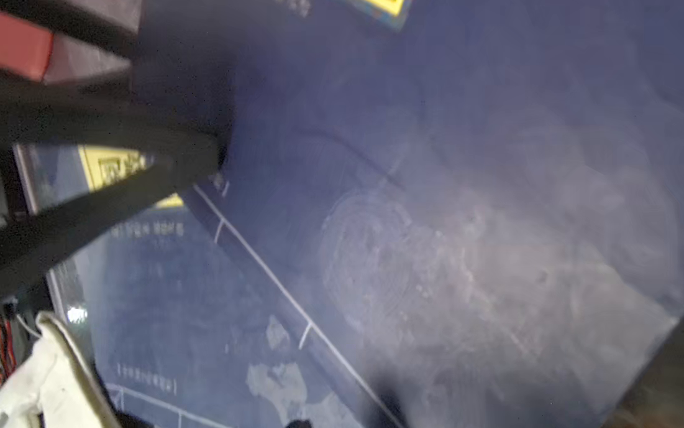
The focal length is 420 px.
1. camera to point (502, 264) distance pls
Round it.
roughly 8 cm
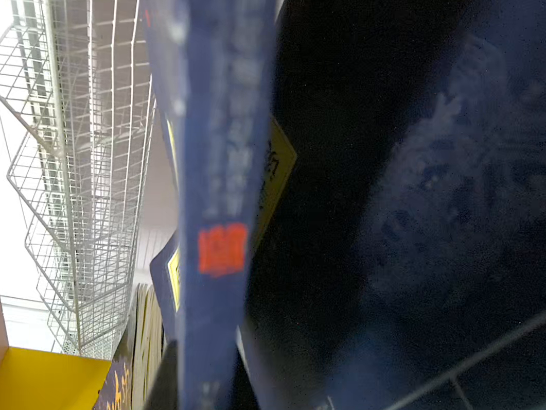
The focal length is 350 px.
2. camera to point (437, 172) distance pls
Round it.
roughly 9 cm
